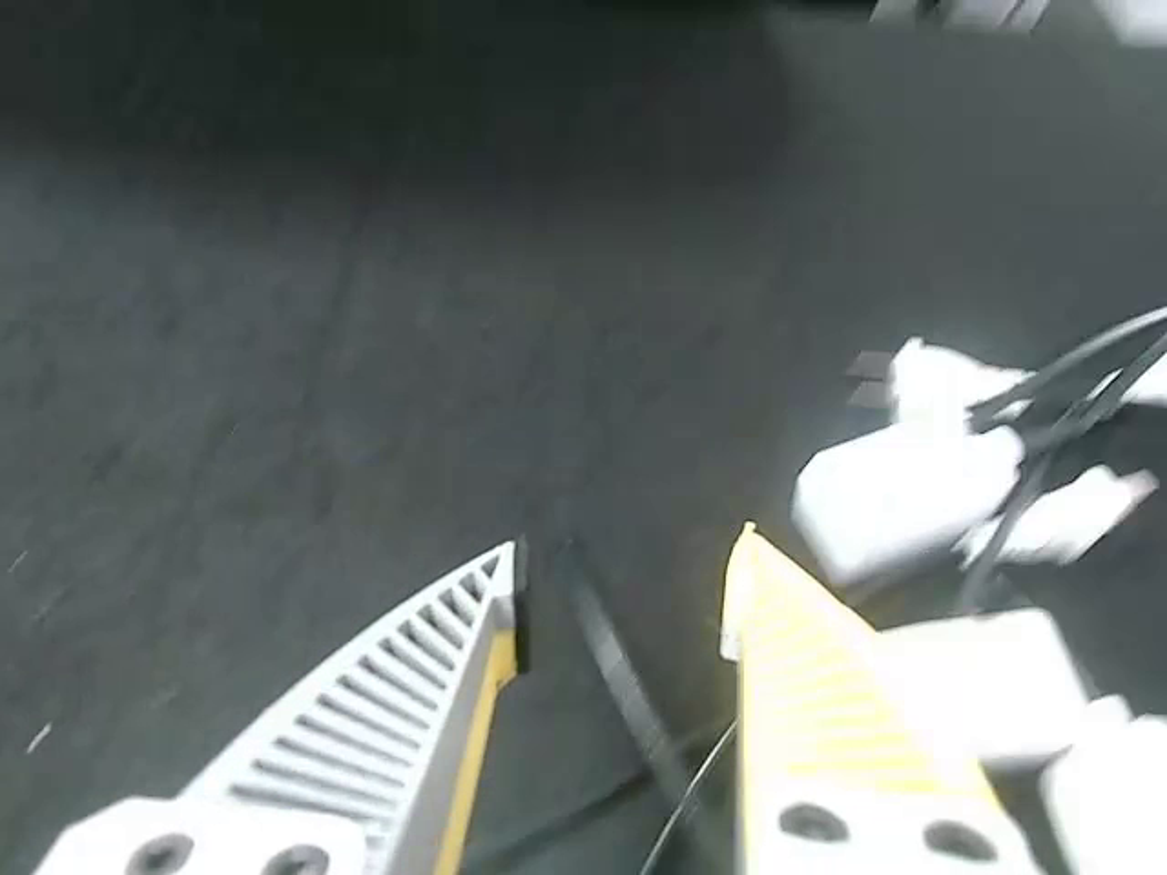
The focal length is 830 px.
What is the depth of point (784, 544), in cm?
23.5
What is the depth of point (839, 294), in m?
0.292
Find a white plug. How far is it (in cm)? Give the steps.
Position in the image: (888, 496)
Edge pixels: (799, 530), (1024, 450)
Span in the image = sqrt((1024 - 799)^2 + (530 - 450)^2) = 239 px
Actual span ≈ 6.5 cm
Distance = focal length * actual span / span in the image = 830 * 6.5 / 239 = 22.6 cm
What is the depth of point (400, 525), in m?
0.233
